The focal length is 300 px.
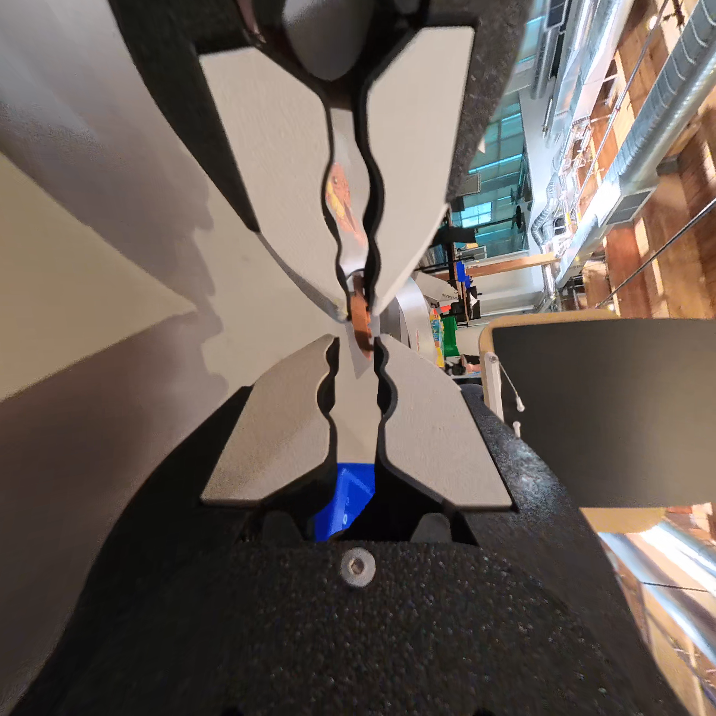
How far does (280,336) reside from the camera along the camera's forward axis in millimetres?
235

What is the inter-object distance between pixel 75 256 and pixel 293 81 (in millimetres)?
109

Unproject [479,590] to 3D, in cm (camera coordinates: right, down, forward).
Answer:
(1.9, 3.7, 4.7)

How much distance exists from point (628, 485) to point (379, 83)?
0.608m

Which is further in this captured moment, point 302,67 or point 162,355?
point 162,355

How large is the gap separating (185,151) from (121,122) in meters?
0.035

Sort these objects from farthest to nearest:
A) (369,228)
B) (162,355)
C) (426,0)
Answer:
(162,355) → (369,228) → (426,0)

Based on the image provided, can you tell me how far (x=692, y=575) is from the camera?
3063 millimetres

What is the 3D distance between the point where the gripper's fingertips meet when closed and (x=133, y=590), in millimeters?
112

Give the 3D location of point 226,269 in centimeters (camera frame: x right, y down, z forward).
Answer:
(-8.3, -5.6, 19.0)

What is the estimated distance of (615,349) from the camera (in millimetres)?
488

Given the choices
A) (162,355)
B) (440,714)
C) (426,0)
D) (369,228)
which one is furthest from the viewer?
(162,355)

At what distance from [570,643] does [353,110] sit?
0.125 m

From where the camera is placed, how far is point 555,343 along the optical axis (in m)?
0.497

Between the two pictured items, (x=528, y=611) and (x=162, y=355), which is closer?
(x=528, y=611)

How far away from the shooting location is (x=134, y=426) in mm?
131

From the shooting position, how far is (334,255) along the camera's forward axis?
0.347ft

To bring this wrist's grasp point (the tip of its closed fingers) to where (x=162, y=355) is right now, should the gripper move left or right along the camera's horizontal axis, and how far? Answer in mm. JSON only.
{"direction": "left", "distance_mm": 95}

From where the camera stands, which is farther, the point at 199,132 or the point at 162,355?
the point at 162,355

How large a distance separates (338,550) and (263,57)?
0.347 feet

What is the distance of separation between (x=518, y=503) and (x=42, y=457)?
0.486 feet

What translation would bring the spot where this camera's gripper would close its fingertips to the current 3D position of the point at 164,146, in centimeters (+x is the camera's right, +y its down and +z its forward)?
(-10.1, -10.3, 1.4)

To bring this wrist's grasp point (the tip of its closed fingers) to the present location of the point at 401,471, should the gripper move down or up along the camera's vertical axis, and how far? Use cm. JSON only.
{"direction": "down", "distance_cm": 3.5}

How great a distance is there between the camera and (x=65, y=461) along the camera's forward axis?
0.356 feet

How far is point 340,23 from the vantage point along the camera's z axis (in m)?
0.079

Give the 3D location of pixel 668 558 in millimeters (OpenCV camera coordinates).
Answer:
(3515, 2267, 3397)

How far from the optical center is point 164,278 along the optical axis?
5.94 inches
